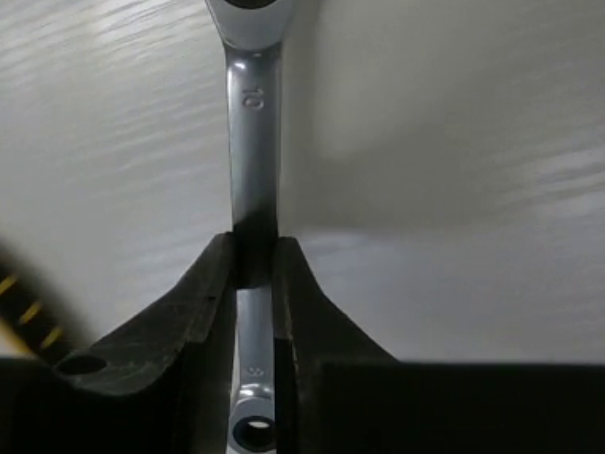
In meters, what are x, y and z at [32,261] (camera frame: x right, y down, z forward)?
(-0.078, 0.010, 0.179)

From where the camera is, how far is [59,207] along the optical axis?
16.9 centimetres

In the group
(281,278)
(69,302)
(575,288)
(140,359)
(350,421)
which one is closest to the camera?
(350,421)

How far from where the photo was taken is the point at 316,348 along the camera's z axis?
0.083 m

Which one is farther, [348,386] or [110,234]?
[110,234]

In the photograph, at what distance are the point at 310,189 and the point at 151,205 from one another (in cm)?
4.3

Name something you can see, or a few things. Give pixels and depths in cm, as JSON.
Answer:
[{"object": "wrench", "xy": [253, 111], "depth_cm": 13.2}]

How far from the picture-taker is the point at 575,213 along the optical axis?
14.6 centimetres

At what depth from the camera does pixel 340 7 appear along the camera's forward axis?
0.432ft

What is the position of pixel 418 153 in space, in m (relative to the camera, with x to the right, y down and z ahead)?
(0.027, -0.017, 0.145)

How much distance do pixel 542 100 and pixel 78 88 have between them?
0.358ft

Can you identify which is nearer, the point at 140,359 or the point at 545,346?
the point at 140,359

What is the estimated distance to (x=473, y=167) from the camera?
144 mm

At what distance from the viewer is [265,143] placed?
13.6 centimetres

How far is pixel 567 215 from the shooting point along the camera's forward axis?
0.480ft

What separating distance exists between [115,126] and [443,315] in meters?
0.097

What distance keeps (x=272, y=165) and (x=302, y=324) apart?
0.182 feet

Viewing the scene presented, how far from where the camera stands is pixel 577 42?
0.128m
